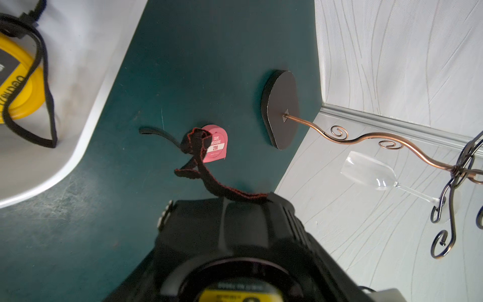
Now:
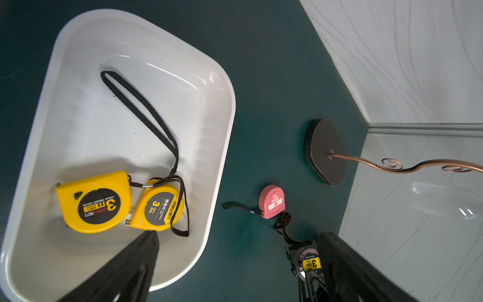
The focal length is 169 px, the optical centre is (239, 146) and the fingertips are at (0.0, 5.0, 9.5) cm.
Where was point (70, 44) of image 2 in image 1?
out of view
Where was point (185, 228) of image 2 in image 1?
[48, 135]
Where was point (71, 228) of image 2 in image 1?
out of view
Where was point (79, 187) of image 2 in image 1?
out of view
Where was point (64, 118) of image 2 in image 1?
out of view
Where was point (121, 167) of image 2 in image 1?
out of view
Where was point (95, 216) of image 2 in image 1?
out of view
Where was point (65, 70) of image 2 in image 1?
out of view
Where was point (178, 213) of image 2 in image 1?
[25, 98]
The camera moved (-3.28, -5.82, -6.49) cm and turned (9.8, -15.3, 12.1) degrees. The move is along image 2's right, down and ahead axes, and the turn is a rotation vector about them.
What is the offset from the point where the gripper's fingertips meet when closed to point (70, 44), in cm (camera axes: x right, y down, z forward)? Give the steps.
Match in image 1: out of view, so can't triangulate
Depth ≈ 13.1 cm
Right of the camera ≈ -13.1 cm
Down from the camera ≈ -7.4 cm
From the fingertips = (right, down, depth) - fingertips = (-13.1, -7.4, 13.1) - (0.0, 5.0, 9.5) = (-13.1, -12.4, 3.6) cm
Is that point where the fingertips would close? no
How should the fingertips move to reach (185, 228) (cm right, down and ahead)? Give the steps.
Match in image 1: (48, 135)
Lens distortion: small
Corrected for the turn = (48, 135) rotated by (-9.8, 15.3, -12.1) degrees = (130, 192)
Shift in x = 130 - 185 = -55 px
Pixels from centre = 130 - 239 = -109 px
Depth = (focal length · move right - pixels from centre · move ahead) / shift = (169 · (-3.28) - (-109) · (-6.49)) / (-55) = (-554.32 - 707.41) / (-55) = -1261.73 / (-55) = 22.9 cm
Right of the camera ≈ -7.3 cm
Down from the camera ≈ 10.4 cm
From the fingertips = (right, down, depth) - fingertips = (-7.3, 10.4, 22.9) - (0.0, 5.0, 9.5) = (-7.3, 5.4, 13.4) cm
Is that point where the fingertips would close? no
